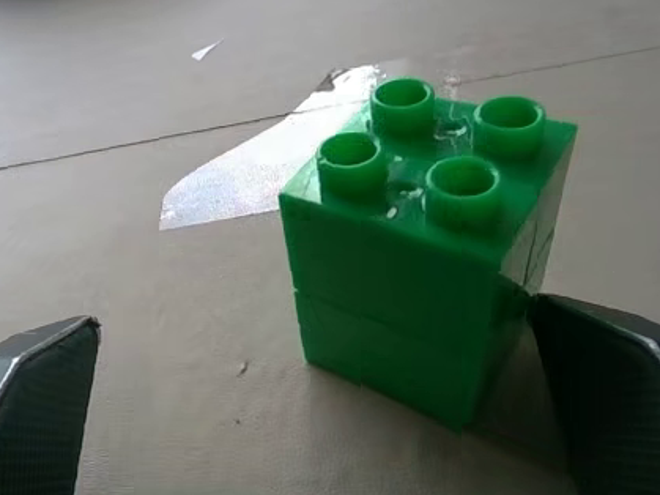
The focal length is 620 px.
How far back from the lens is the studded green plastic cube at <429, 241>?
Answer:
Around 0.081 m.
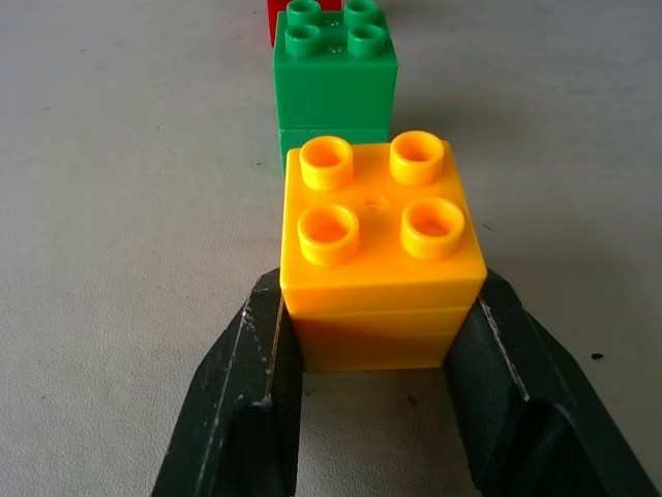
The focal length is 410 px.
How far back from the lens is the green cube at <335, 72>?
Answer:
Around 0.102 m.
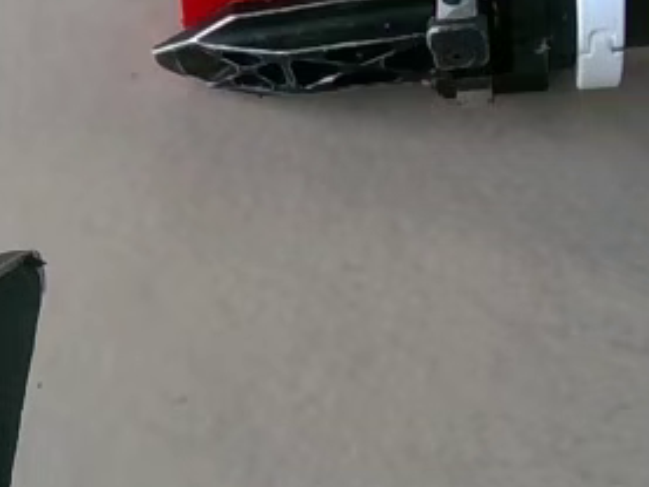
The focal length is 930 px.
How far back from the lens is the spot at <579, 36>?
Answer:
Around 0.205 m.
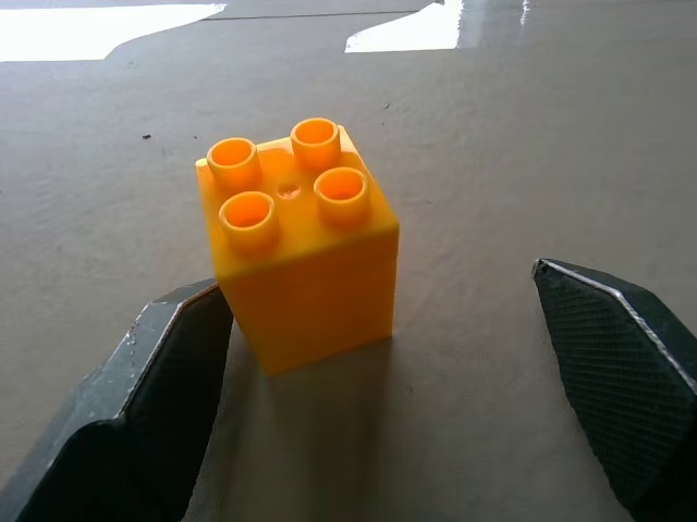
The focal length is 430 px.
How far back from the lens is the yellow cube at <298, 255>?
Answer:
Around 0.071 m.
